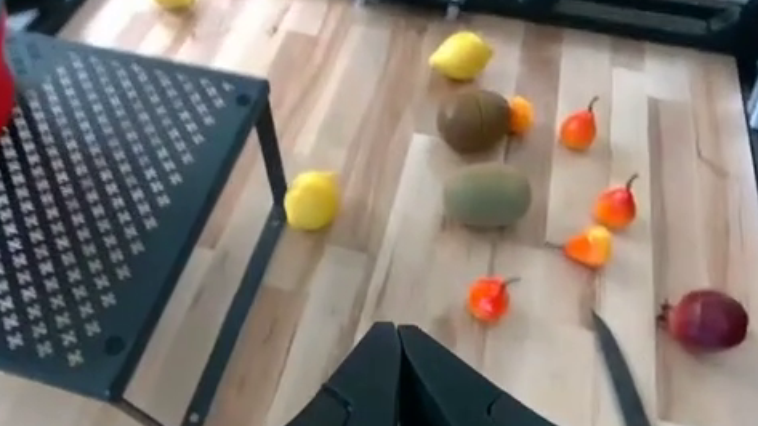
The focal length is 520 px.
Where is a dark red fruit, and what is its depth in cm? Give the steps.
Pixel: (702, 322)
Endpoints: (703, 290), (703, 351)
Span in the image = 351 - 290 = 61 px
Physical span ≈ 4.3 cm
Depth = focal length * physical span / span in the image = 520 * 4.3 / 61 = 36.7 cm
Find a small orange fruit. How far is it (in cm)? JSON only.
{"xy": [521, 109], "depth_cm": 47.9}
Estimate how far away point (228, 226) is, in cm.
44.4
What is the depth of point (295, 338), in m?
0.393
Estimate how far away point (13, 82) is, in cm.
33.4
